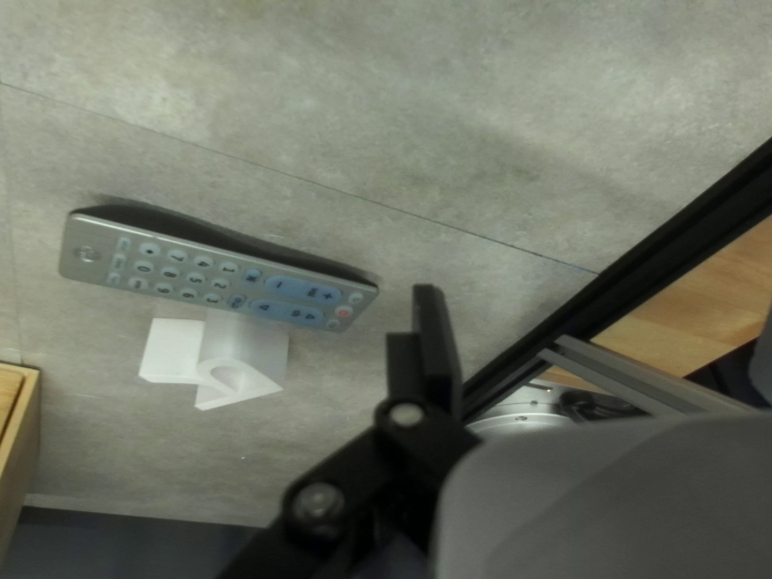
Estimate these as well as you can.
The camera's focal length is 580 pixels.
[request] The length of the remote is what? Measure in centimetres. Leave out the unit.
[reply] 14.9
